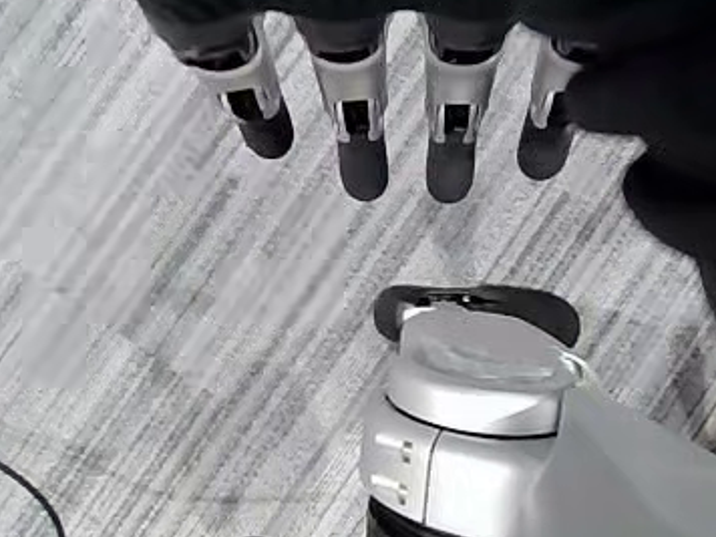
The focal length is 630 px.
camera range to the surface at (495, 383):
25.3 centimeters
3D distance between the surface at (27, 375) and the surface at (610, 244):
53.6 centimeters
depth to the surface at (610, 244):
54.4 centimeters
